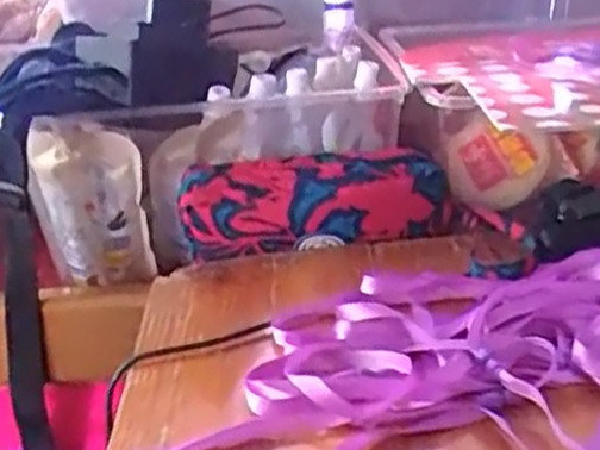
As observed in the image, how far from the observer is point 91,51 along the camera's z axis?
605 mm

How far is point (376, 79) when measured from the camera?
613mm

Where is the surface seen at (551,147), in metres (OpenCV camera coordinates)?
(0.185, -0.057, 0.606)

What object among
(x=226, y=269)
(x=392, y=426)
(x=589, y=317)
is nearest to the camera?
(x=392, y=426)

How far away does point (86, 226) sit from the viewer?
24.82 inches

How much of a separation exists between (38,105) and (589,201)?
0.390 m

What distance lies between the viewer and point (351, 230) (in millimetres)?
568

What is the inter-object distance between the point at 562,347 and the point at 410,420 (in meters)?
0.090

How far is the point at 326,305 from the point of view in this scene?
0.487 meters

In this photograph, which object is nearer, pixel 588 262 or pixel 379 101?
pixel 588 262

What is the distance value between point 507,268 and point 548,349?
7.9 centimetres

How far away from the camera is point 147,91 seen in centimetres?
59.0

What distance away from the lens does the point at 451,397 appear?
15.31 inches

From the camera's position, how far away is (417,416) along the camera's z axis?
0.387 metres

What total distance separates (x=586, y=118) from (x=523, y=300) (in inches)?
4.72

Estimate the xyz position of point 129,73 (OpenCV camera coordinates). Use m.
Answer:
(-0.115, -0.103, 0.577)

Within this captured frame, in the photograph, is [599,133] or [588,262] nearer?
[588,262]

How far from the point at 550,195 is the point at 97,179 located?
319mm

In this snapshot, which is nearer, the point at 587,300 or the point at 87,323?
the point at 587,300

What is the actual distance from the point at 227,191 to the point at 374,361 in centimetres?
19.3

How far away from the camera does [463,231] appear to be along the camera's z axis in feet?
1.873

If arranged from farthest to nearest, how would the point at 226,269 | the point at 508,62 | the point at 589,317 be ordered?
the point at 508,62
the point at 226,269
the point at 589,317

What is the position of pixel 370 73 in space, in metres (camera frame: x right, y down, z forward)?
(0.053, -0.114, 0.625)
